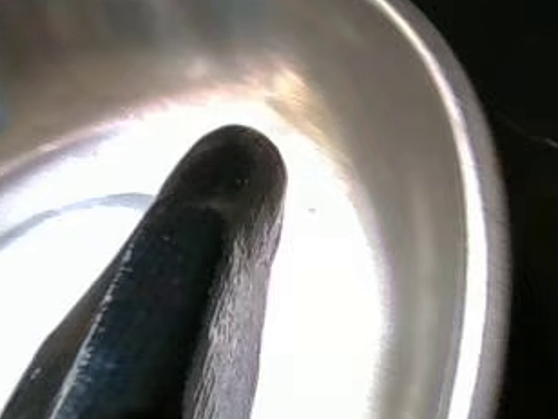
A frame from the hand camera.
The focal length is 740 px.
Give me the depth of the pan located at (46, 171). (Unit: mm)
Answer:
184 millimeters
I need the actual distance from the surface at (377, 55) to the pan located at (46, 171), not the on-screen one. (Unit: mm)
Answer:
97 millimeters
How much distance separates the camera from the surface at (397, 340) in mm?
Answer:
115 millimeters
